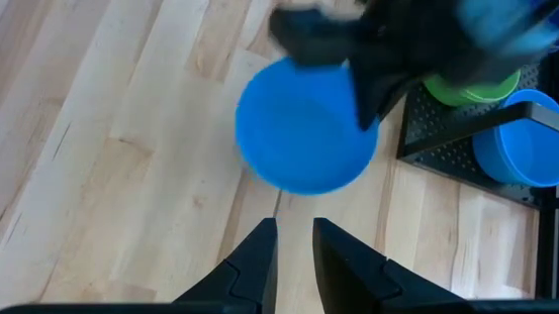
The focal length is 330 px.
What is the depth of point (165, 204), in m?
0.31
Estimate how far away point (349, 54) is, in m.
0.20
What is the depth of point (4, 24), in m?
0.30
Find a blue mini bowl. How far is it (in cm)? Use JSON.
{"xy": [307, 147], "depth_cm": 29.6}
